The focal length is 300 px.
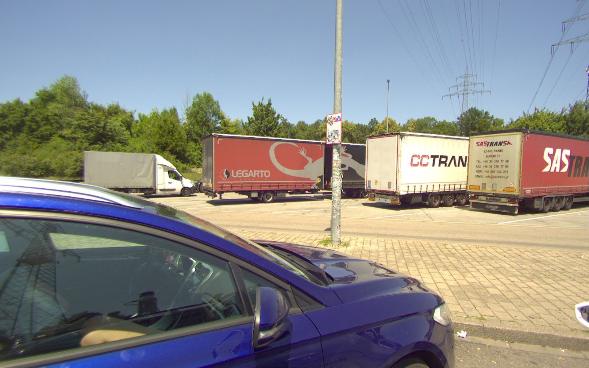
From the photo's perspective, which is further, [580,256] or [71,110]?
[71,110]

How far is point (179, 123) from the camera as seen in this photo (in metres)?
43.1

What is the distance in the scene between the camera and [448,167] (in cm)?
1801

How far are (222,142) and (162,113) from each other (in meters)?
31.8

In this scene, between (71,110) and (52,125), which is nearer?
(71,110)

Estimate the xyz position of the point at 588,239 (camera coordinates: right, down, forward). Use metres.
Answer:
(8.00, 1.40, 8.29)

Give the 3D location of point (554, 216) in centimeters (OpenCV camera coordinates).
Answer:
(1175, 132, 1379)

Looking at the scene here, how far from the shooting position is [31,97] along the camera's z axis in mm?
42124

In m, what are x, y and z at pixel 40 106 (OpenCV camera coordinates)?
(-36.41, -10.93, 42.92)

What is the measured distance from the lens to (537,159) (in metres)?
15.1

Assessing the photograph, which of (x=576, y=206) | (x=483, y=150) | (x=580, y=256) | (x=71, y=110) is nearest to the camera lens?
(x=580, y=256)

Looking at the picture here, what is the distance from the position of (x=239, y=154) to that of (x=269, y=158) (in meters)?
1.98

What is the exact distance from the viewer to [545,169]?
15672mm

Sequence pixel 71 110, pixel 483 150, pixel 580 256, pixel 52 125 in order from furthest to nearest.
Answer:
1. pixel 52 125
2. pixel 71 110
3. pixel 483 150
4. pixel 580 256

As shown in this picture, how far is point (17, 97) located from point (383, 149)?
158 ft

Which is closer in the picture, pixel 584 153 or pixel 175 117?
pixel 584 153

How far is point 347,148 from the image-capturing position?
2247 centimetres

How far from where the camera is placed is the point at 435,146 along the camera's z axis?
17.3m

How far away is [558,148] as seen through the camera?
16244mm

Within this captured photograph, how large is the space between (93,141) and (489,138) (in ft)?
131

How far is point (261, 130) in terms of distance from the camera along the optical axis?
43.5 metres

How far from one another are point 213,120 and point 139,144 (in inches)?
383

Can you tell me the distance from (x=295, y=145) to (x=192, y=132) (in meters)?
25.7
